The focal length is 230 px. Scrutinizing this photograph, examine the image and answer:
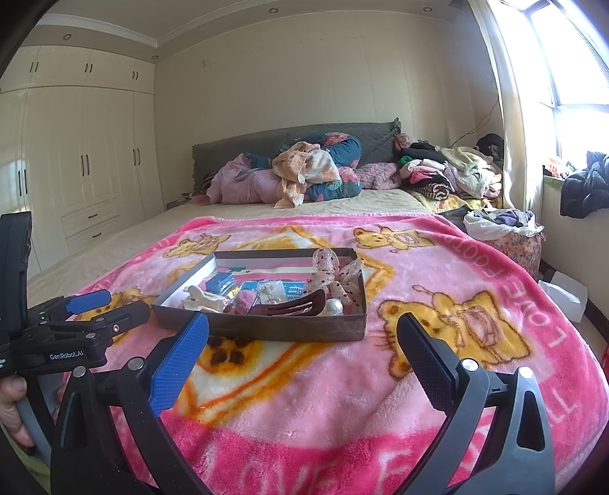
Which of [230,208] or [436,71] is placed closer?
[230,208]

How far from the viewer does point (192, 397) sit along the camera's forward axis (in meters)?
0.190

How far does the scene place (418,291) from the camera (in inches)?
13.20

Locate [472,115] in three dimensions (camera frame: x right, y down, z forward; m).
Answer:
(1.833, -1.440, 1.700)

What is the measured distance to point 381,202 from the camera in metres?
1.165

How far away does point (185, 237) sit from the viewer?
761 millimetres

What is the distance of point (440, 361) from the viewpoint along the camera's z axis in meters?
0.070

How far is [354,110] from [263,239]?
2.005m

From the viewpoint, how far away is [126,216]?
2.123 meters

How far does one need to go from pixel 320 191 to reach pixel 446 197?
90.6 centimetres

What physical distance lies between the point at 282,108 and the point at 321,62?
675 millimetres

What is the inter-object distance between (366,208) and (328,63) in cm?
190.1

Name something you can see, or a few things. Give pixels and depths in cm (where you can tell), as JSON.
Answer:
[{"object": "wardrobe", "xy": [76, 160]}, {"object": "shallow dark box", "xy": [282, 329], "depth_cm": 26.2}, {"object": "dark maroon snap clip", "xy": [293, 305], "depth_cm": 28.7}, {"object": "spotted sheer bow", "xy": [335, 272], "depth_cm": 34.0}]

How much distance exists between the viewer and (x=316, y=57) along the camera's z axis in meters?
1.833

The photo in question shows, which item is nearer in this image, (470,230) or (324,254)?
(324,254)

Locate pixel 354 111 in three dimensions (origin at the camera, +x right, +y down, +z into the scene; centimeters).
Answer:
(51.9, -138.5, 201.0)

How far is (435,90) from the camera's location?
1.725 metres

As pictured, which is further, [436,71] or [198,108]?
[198,108]
